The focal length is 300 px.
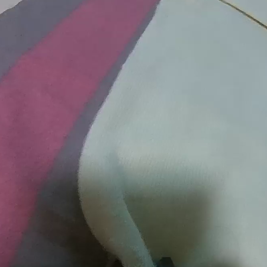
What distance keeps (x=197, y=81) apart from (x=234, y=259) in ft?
0.445

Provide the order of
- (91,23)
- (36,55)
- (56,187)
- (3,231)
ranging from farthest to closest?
1. (91,23)
2. (36,55)
3. (56,187)
4. (3,231)

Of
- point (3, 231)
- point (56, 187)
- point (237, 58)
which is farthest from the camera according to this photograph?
point (237, 58)

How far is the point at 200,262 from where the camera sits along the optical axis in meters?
0.144

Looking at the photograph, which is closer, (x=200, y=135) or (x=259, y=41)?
(x=200, y=135)

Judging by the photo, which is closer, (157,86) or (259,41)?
(157,86)

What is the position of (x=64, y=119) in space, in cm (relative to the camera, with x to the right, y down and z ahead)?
(-4.0, -0.9, 17.0)

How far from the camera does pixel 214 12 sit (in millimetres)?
316

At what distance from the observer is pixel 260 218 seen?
173mm

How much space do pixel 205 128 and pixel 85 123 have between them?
3.23 inches

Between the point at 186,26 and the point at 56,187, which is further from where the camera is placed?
the point at 186,26

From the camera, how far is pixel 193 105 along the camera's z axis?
0.210 meters

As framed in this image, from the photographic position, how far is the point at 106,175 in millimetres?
154

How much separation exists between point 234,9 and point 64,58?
255 mm

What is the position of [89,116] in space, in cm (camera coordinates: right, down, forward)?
(-2.6, -1.0, 17.7)

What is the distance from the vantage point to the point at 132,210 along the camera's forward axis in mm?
149

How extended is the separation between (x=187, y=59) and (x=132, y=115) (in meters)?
0.086

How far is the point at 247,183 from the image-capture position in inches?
7.33

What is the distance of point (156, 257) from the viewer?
138mm

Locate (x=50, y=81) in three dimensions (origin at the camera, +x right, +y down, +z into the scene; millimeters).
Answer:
(-52, -34, 184)

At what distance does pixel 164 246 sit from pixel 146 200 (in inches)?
1.02

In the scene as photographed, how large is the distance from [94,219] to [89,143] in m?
0.045

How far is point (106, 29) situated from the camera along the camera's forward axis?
23.4 cm
